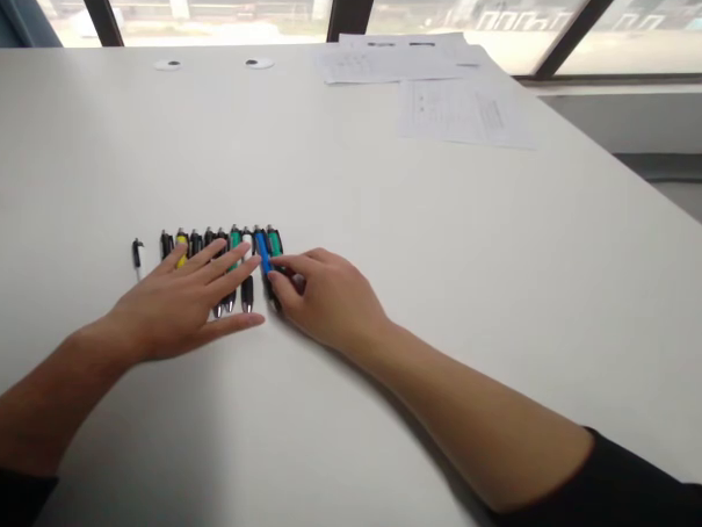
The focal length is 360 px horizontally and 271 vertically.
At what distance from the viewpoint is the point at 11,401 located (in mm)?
216

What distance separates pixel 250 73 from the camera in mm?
702

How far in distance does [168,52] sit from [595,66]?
1.832 meters

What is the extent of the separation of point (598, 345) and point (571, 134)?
0.467 meters

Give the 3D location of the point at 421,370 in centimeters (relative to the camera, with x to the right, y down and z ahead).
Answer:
(4.7, 10.3, 30.2)

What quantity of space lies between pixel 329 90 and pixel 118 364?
0.718 metres

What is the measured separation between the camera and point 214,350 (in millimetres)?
320

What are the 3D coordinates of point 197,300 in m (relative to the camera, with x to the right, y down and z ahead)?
(-0.140, 0.046, 0.317)

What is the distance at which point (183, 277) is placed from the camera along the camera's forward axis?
0.326 meters

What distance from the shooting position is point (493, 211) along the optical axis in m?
0.519

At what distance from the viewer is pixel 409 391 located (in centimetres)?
30.1

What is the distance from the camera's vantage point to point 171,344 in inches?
11.31

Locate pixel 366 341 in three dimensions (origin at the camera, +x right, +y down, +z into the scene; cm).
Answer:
(0.9, 8.1, 30.9)

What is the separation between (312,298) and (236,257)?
0.111m

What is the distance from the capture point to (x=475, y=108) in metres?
0.700

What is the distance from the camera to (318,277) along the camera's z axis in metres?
0.320
